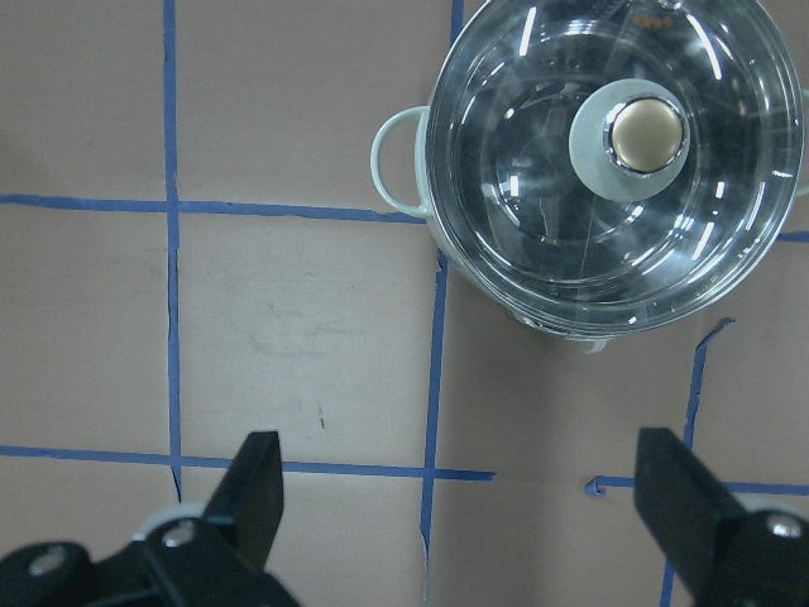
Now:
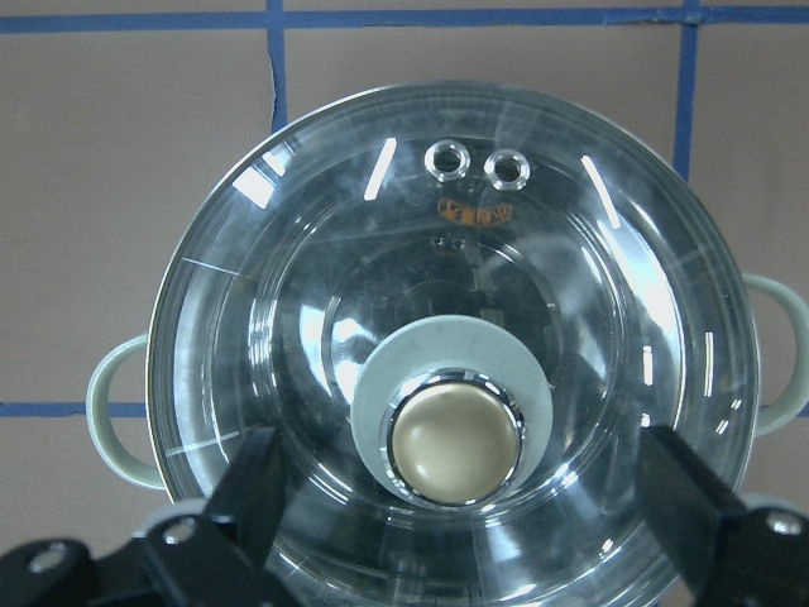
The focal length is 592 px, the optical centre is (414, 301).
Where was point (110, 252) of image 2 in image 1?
[326, 93]
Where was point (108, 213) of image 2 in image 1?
[327, 64]
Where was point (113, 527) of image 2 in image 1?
[306, 305]
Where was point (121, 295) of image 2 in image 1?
[331, 126]
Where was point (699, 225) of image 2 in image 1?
[777, 52]
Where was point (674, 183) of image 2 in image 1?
[764, 24]
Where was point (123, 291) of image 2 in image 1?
[332, 124]
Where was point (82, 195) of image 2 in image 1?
[309, 49]
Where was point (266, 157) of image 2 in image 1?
out of view
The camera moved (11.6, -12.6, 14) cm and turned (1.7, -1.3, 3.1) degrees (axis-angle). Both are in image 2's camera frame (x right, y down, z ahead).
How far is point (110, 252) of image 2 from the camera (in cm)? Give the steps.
Same point in image 1: (326, 93)
Lens distortion: small
With the camera's turn undone = (326, 93) rotated by (-1.7, 1.3, -3.1) degrees = (330, 118)
Shift in x = 330 - 110 = 220 px
Pixels from centre = 330 - 414 = -84 px
Depth = (focal length * move right - pixels from centre * move ahead) / shift = (592 * 11.6 - (-84) * 14) / 220 = (6867.2 - (-1176)) / 220 = 8043.2 / 220 = 36.6 cm
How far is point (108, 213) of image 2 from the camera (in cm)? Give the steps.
Same point in image 1: (327, 64)
Lens distortion: small
With the camera's turn undone = (327, 64) rotated by (-1.7, 1.3, -3.1) degrees = (330, 89)
Shift in x = 330 - 108 = 222 px
Pixels from centre = 330 - 414 = -84 px
Depth = (focal length * move right - pixels from centre * move ahead) / shift = (592 * 11.6 - (-84) * 14) / 222 = (6867.2 - (-1176)) / 222 = 8043.2 / 222 = 36.2 cm
